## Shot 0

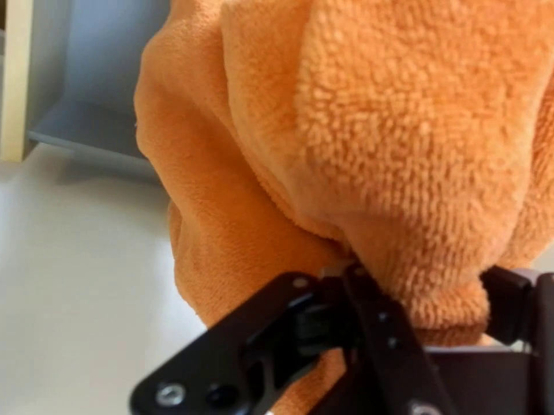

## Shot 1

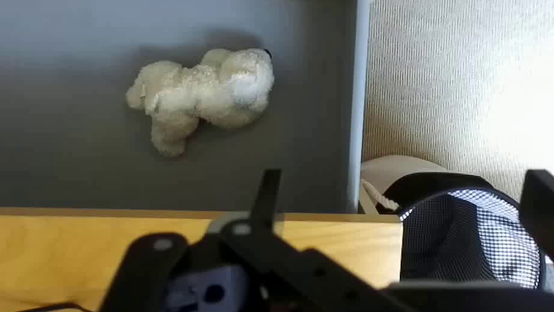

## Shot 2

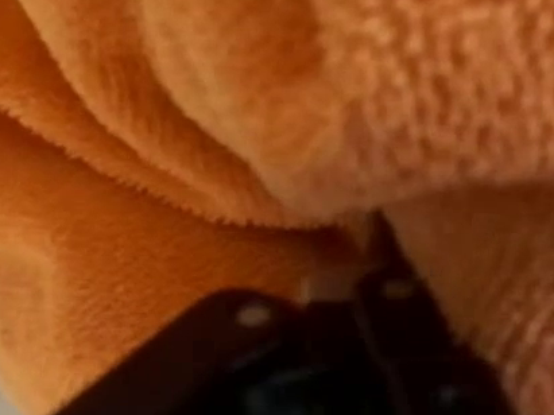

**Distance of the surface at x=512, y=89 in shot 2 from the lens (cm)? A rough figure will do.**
Roughly 9 centimeters

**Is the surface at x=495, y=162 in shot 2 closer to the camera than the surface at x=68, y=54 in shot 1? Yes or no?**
Yes

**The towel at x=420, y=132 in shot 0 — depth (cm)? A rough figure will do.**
Roughly 9 centimeters

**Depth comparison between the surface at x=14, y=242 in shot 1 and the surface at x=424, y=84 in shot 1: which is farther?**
The surface at x=424, y=84 in shot 1

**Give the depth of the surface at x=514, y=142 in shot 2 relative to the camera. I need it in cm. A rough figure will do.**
Roughly 10 centimeters

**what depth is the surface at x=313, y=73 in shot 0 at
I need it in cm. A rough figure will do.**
Roughly 9 centimeters

